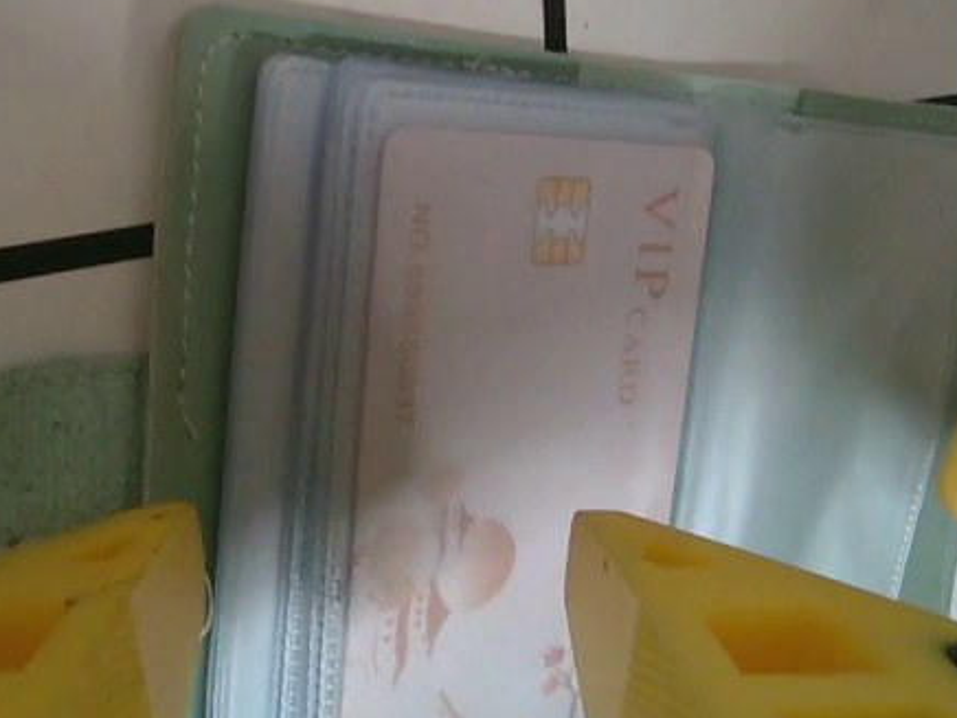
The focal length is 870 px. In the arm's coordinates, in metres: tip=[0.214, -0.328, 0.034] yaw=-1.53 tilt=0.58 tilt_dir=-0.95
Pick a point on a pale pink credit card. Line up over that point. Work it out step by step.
Pale pink credit card: at (532, 339)
Where the gripper would land: (335, 502)
Gap right in the picture: about 0.029 m
Gap up in the picture: about 0.017 m
Picture right, in the arm's axes = (cos(yaw), sin(yaw)) = (cos(-1.53), sin(-1.53)) = (0.041, -0.999)
Picture up, in the arm's axes = (-sin(yaw), cos(yaw)) = (0.999, 0.041)
Move = gap right * picture right + gap up * picture up = 0.029 * (0.041, -0.999) + 0.017 * (0.999, 0.041) = (0.018, -0.028) m
Goal = tip + move = (0.214, -0.328) + (0.018, -0.028) = (0.232, -0.356) m
Length of the move = sqrt(0.018^2 + (-0.028)^2) = 0.033 m
Already lined up (within 0.02 m)? 0.033 >= 0.02, so no
